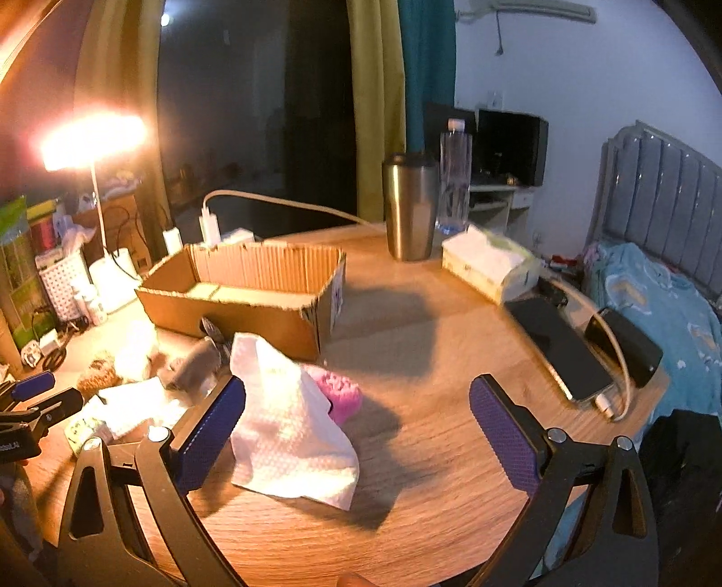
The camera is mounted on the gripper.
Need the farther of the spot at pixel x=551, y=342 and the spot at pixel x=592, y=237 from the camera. The spot at pixel x=592, y=237, by depth.
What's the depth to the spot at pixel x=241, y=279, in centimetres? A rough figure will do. 38 cm.
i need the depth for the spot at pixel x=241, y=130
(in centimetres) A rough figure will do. Somewhere near 69 cm.
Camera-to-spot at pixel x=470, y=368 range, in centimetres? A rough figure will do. Somewhere near 24 cm.
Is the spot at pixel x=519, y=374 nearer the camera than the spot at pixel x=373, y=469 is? No
